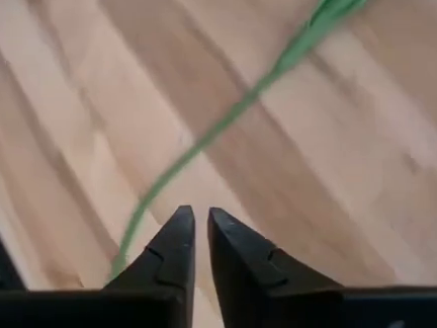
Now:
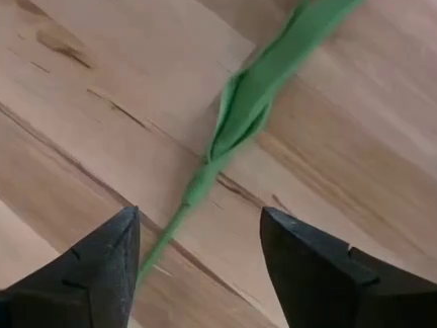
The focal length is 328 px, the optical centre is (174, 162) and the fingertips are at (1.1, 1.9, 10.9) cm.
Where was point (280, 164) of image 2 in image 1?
[366, 50]
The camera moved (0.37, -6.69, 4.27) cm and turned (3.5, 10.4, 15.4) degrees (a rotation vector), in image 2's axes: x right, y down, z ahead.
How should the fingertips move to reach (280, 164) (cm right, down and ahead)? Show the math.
Match in image 1: (366, 50)
Lens distortion: small
Without the rotation = (366, 50) rotated by (-3.5, -10.4, -15.4) degrees = (261, 44)
Disparity in y = 44 − 164 = -120 px
Pixels from centre = 44 − 162 = -118 px
Depth = (focal length × move down − pixels from centre × move ahead) ÷ disparity = (328 × (-6.69) − (-118) × 4.27) ÷ (-120) = (-2194.32 − (-503.86)) ÷ (-120) = -1690.46 ÷ (-120) = 14.1 cm
Right of the camera = (x − centre x) × depth ÷ focal length = (280 − 174) × 14.1 ÷ 328 = 4.6 cm
Down from the camera = (y − centre y) × depth ÷ focal length = (164 − 162) × 14.1 ÷ 328 = 0.1 cm
Offset = (right, down, depth) − fingertips = (4.6, 0.1, 14.1) − (1.1, 1.9, 10.9) = (3.5, -1.8, 3.2) cm
Between the fingers? no
